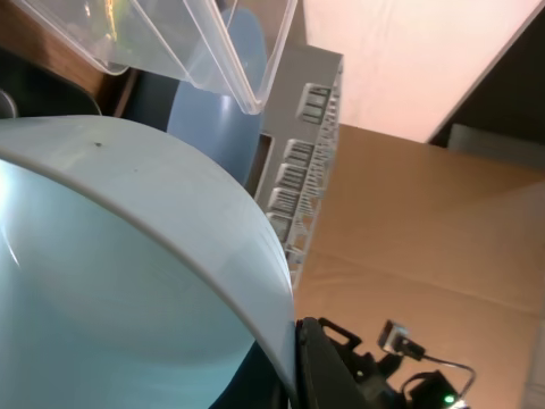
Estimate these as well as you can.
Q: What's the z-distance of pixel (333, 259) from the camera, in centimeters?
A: 111 centimeters, roughly.
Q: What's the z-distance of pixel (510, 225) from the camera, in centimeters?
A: 104 centimeters, roughly.
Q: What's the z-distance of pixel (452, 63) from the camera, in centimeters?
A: 68 centimeters, roughly.
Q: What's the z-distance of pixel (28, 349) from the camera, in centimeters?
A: 13 centimeters, roughly.
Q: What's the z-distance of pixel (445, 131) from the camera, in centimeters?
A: 101 centimeters, roughly.
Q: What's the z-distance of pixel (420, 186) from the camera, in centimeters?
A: 109 centimeters, roughly.
